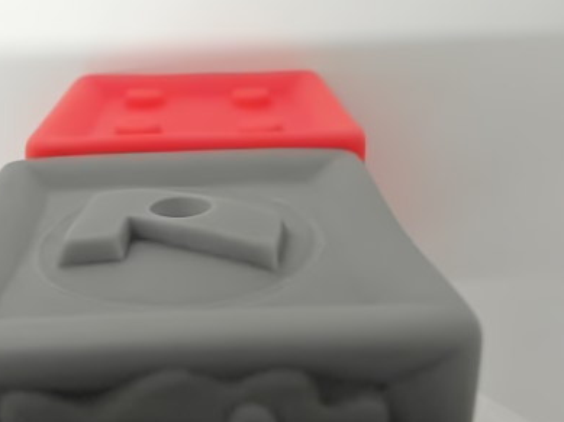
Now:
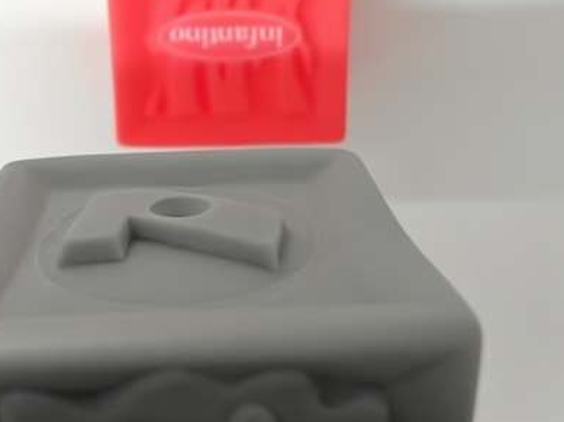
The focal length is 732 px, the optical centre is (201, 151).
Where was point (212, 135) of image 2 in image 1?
hidden
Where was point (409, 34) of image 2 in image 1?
[432, 217]
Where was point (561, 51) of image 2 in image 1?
out of view
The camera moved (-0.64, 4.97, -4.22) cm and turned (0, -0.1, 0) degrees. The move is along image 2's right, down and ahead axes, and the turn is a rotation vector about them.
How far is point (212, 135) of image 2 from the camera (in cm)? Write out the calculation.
Same point in image 1: hidden, so can't triangulate
Estimated depth ≈ 17.2 cm
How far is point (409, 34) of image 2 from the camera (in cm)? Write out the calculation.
Same point in image 1: (432, 217)
Lens distortion: small
Without the rotation = (432, 217) rotated by (0, 0.1, 0) degrees = (433, 217)
Parallax in y = 217 - 34 = 183 px
Pixels from centre = 217 - 151 = 66 px
Depth = (focal length · move down - pixels from centre · move ahead) / parallax = (732 · 4.97 - 66 · (-4.22)) / 183 = (3638.04 - (-278.52)) / 183 = 3916.56 / 183 = 21.4 cm
